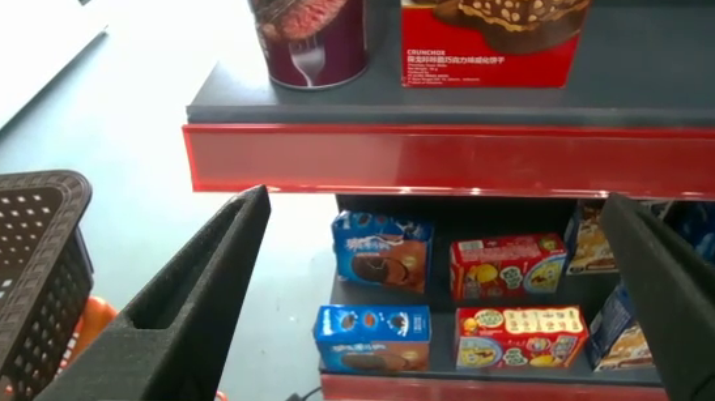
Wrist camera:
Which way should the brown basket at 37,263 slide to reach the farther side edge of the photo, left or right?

right

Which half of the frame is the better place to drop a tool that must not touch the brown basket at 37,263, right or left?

right

